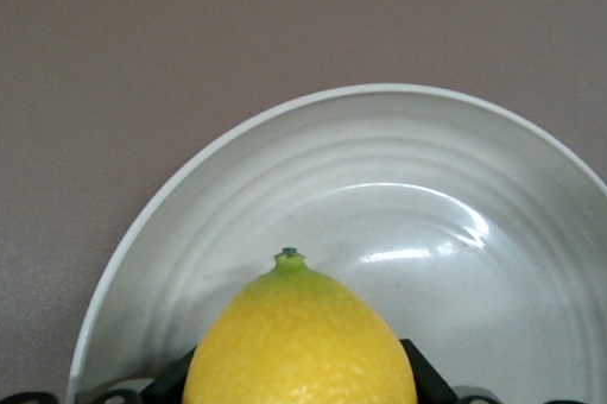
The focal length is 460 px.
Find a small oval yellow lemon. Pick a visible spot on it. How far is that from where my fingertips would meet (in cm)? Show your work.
Where the fingertips would meet: at (310, 365), depth ≈ 16.4 cm
Small oval yellow lemon: at (298, 371), depth ≈ 9.6 cm
Forward = object depth - fingertip depth = 9.6 - 16.4 = -6.8 cm
Right of the fingertips ≈ 0.2 cm
Down from the fingertips ≈ -2.5 cm
Straight-line distance = sqrt(forward^2 + right^2 + down^2) = sqrt((-6.8)^2 + 0.2^2 + (-2.5)^2) = 7.2 cm
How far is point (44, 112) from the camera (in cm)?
15.4
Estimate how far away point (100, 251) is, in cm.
15.1
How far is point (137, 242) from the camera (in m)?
0.129
